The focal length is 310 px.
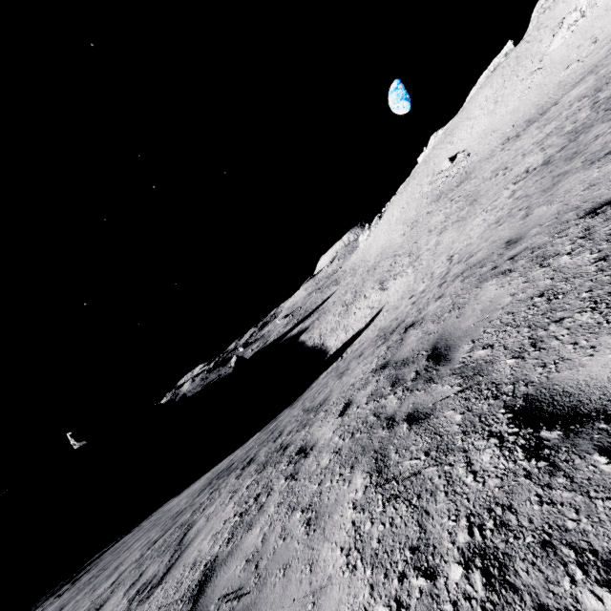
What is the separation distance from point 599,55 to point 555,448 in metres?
46.1

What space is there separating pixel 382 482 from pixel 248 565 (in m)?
1.75

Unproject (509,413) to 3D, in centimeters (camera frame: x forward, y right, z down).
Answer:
(221, 147, 78)

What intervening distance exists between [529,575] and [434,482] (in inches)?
34.2

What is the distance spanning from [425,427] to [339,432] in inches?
71.0

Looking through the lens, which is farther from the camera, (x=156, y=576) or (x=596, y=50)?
(x=596, y=50)

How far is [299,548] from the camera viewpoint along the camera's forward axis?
271cm

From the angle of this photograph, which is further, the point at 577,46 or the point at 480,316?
the point at 577,46

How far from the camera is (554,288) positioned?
3.29m

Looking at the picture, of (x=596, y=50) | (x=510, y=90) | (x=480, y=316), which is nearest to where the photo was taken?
(x=480, y=316)

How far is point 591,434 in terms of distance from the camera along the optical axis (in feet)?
5.32

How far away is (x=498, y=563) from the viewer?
1.42m

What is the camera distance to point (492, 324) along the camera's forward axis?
3748mm

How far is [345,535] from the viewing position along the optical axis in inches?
94.3

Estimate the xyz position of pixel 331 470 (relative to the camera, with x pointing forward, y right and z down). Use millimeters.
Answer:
(3535, 304, 1906)

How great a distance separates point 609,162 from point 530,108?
4550 centimetres

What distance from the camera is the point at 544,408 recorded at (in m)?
2.01

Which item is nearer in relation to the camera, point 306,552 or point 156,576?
point 306,552

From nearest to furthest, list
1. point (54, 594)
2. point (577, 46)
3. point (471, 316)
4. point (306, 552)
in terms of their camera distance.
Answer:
1. point (306, 552)
2. point (471, 316)
3. point (54, 594)
4. point (577, 46)

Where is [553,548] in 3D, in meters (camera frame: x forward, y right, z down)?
(1.31, 1.06, 1.04)

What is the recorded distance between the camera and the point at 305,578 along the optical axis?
2322 millimetres

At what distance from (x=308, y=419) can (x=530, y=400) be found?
19.5 ft

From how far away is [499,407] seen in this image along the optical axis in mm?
2348
